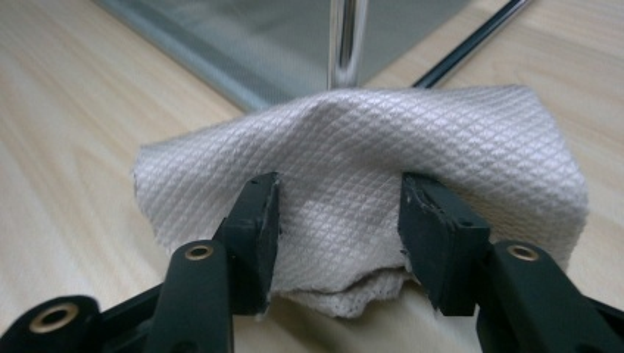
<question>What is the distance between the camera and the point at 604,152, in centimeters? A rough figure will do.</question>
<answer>15 cm.</answer>
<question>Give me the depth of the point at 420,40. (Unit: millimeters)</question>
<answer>199 mm.</answer>
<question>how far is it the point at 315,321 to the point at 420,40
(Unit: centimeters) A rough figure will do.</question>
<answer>18 cm.</answer>
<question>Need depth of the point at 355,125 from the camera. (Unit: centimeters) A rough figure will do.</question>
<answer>9 cm.</answer>
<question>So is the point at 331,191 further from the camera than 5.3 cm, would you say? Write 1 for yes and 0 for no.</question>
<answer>1</answer>
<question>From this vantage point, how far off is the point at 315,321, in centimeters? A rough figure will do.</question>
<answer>10 cm.</answer>
